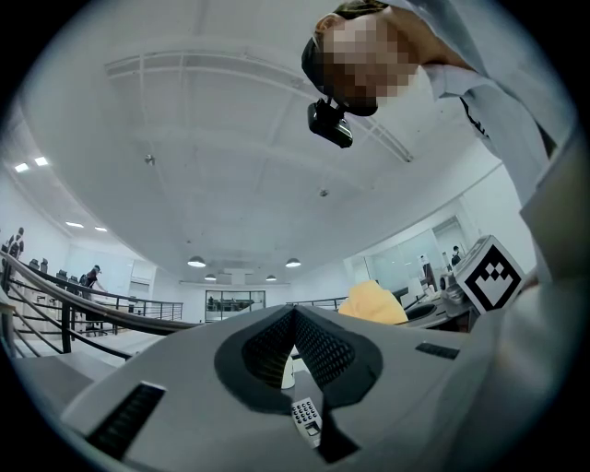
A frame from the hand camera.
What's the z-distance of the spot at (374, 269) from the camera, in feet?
16.1 feet or so.
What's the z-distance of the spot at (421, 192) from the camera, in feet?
7.1 feet or so.
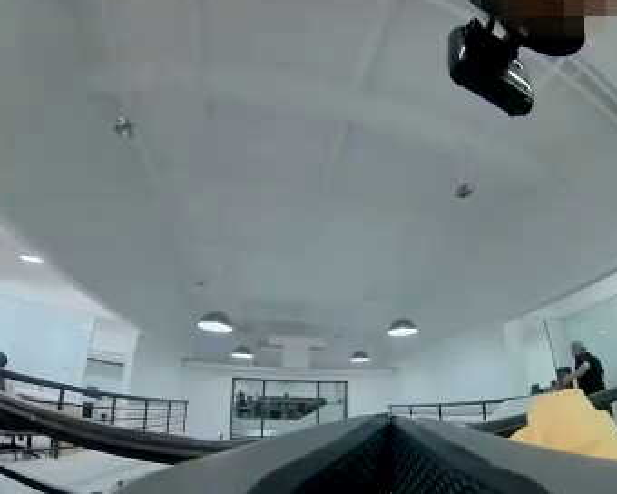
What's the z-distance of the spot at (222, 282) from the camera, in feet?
17.9 feet or so.
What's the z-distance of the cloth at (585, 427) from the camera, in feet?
0.3 feet or so.
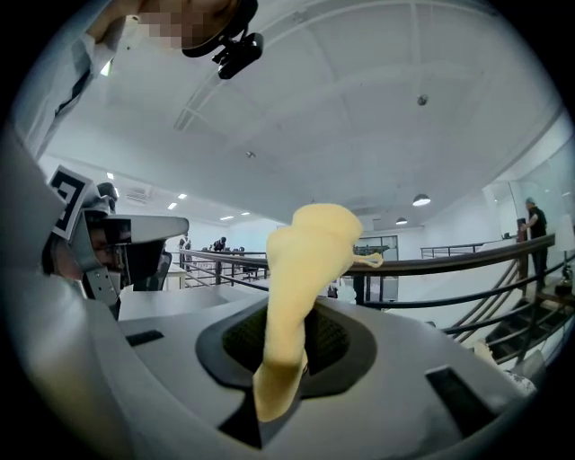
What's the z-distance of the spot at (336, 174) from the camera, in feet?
12.8 feet or so.
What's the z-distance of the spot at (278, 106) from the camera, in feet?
6.4 feet or so.
